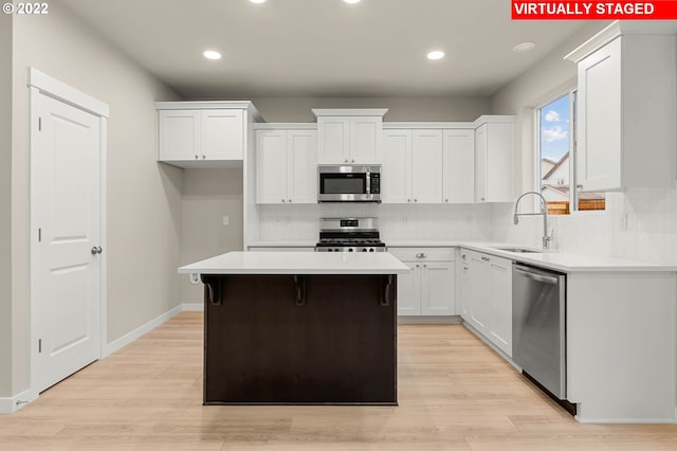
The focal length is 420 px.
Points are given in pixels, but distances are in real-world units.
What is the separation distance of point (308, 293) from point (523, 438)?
1429 mm

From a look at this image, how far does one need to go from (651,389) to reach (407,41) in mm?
3066

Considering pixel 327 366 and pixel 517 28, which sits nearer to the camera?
pixel 327 366

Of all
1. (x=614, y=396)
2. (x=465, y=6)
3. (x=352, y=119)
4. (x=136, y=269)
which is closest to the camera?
(x=614, y=396)

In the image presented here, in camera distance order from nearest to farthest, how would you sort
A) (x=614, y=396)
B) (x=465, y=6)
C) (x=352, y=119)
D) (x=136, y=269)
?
(x=614, y=396) → (x=465, y=6) → (x=136, y=269) → (x=352, y=119)

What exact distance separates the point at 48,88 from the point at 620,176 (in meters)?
3.65

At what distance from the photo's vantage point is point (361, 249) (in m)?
4.70

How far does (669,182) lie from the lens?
7.99 ft

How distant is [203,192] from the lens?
530 cm

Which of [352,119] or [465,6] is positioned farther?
[352,119]

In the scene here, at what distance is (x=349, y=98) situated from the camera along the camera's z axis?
533 centimetres

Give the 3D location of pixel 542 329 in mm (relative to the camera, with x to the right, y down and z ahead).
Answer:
(1325, 678, 2740)

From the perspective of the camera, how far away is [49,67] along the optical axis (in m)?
2.88

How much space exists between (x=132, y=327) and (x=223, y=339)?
1.90 m

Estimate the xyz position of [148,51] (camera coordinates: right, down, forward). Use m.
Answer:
(-1.75, -1.60, 3.87)

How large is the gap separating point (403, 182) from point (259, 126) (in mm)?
1845

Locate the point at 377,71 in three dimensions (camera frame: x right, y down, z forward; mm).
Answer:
(404, -1609, 4402)

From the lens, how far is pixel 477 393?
2.83m

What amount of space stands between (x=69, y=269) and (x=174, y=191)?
6.83 ft

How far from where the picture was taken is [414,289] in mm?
4699

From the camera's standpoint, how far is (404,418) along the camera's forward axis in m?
2.45

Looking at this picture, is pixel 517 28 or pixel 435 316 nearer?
pixel 517 28

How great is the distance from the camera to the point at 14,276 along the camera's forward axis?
255 centimetres
